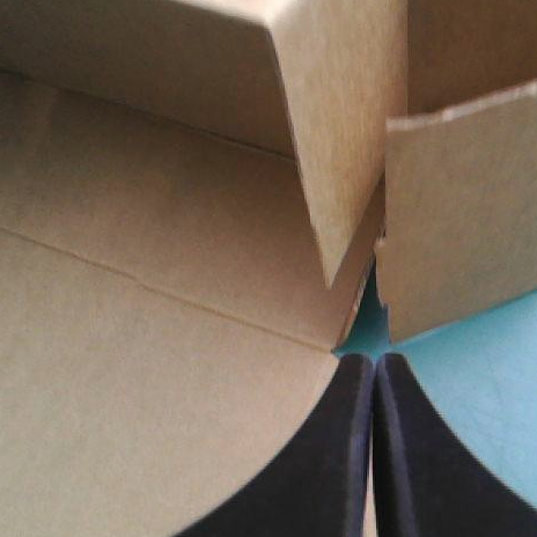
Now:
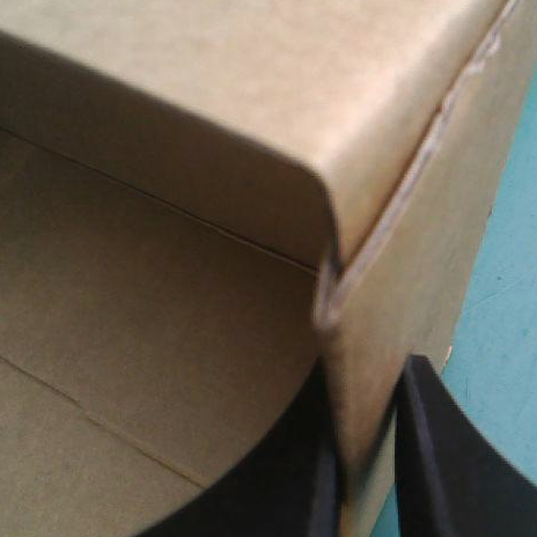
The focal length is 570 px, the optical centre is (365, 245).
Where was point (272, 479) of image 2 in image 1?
on the gripper
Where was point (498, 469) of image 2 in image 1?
on the gripper
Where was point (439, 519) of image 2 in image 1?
on the gripper
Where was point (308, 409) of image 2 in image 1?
on the gripper
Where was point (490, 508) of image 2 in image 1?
on the gripper
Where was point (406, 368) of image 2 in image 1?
on the gripper
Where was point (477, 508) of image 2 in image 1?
on the gripper
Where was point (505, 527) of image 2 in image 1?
on the gripper
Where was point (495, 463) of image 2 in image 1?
on the gripper
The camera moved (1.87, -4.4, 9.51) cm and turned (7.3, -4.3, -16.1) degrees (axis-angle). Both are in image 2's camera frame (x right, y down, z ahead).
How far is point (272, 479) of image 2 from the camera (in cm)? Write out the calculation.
Same point in image 1: it moves with the camera, so can't triangulate
Estimated depth ≈ 7.4 cm
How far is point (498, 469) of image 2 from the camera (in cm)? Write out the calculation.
Same point in image 1: it moves with the camera, so can't triangulate
Estimated depth ≈ 7.8 cm
